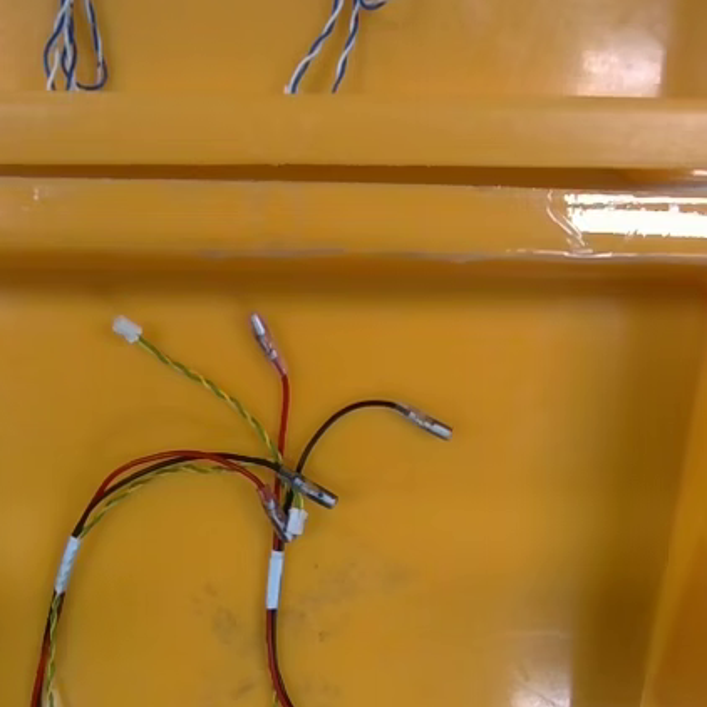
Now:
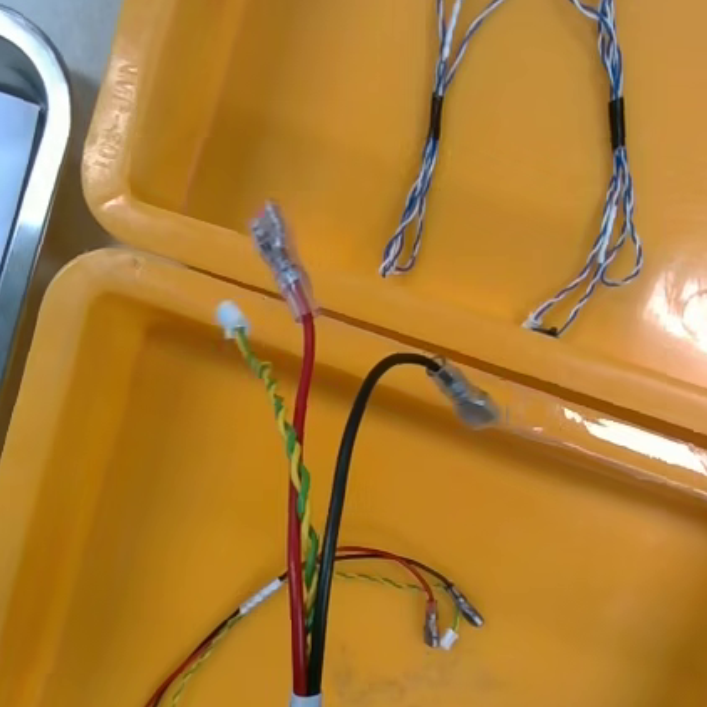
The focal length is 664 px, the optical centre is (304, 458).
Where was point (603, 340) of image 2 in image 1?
[397, 95]
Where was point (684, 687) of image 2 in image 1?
[634, 506]
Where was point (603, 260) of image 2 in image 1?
out of view
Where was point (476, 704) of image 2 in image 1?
[394, 605]
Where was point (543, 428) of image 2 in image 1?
[297, 234]
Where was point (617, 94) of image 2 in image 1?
out of view
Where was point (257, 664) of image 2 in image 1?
[121, 643]
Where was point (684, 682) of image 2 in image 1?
[632, 500]
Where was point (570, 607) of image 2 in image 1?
[467, 456]
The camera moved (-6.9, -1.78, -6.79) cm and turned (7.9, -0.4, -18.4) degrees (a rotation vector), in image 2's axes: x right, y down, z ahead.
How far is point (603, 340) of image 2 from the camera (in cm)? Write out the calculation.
Same point in image 1: (397, 95)
Lens distortion: small
With the camera's turn undone = (397, 95) rotated by (-7.9, 0.4, 18.4) degrees = (486, 249)
Disparity in x = 486 - 603 = -117 px
Pixels from centre = 486 - 304 = 182 px
Depth = (focal length * move right - pixels from centre * move ahead) / disparity = (664 * (-6.9) - 182 * (-6.79)) / (-117) = (-4581.6 - (-1235.78)) / (-117) = -3345.82 / (-117) = 28.6 cm
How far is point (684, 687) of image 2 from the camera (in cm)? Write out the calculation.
Same point in image 1: (634, 506)
Lens distortion: small
With the camera's turn undone = (634, 506) rotated by (-7.9, 0.4, 18.4) degrees = (602, 705)
Disparity in x = 602 - 684 = -82 px
Pixels from centre = 602 - 304 = 298 px
Depth = (focal length * move right - pixels from centre * move ahead) / disparity = (664 * (-6.9) - 298 * (-6.79)) / (-82) = (-4581.6 - (-2023.42)) / (-82) = -2558.18 / (-82) = 31.2 cm
